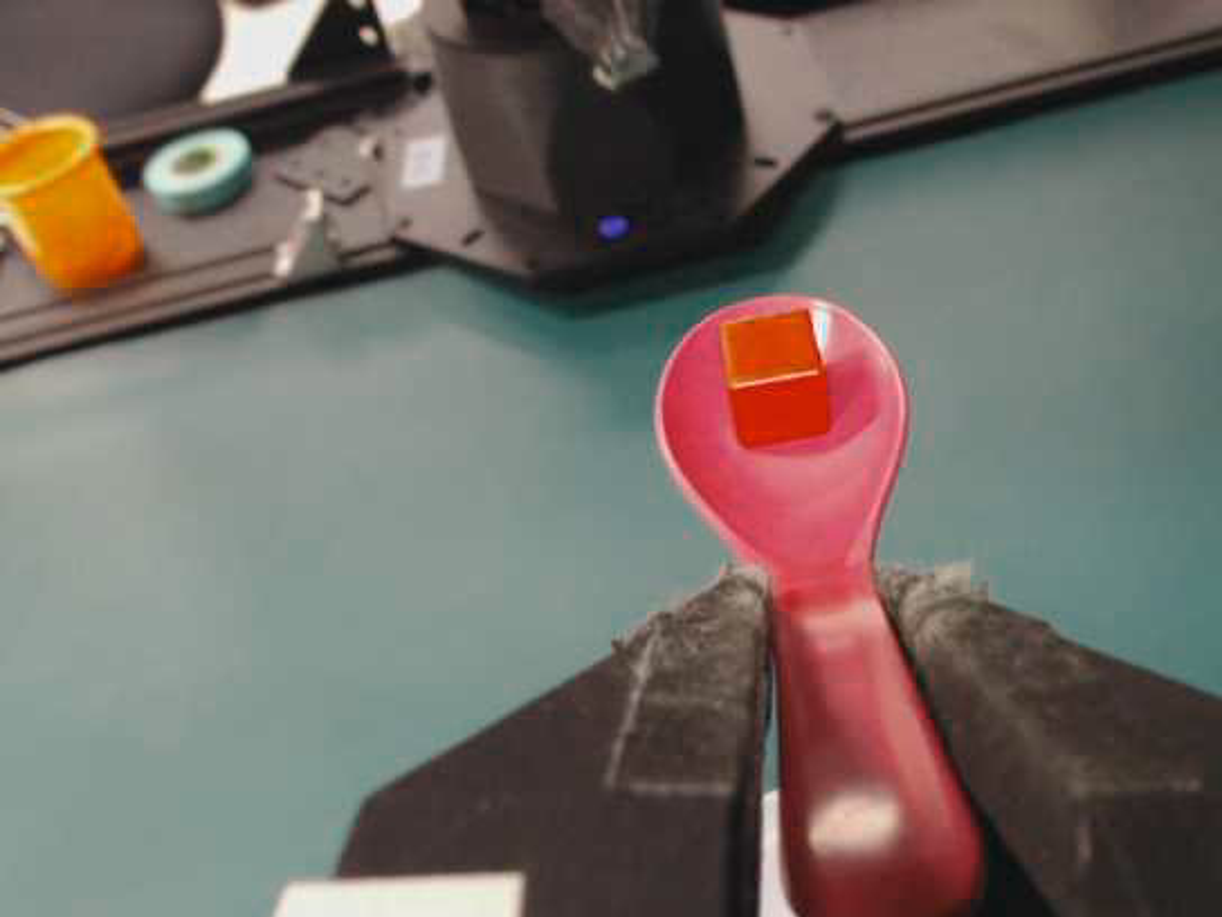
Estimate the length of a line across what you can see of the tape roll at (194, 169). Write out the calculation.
Actual size ≈ 5.2 cm
Opposite edges: (144, 187), (251, 161)
Apparent size = √((251 − 144)² + (187 − 161)²) = 110 px
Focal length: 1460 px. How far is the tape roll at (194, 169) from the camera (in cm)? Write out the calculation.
Distance from the camera = focal length × actual size ÷ apparent size = 1460 × 5.2 ÷ 110 = 69.0 cm
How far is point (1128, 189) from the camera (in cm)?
57.3
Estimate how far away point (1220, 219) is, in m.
0.551
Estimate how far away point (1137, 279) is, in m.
0.535
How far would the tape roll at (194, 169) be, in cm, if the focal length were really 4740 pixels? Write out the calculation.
Distance from the camera = focal length × actual size ÷ apparent size = 4740 × 5.2 ÷ 110 = 224.1 cm
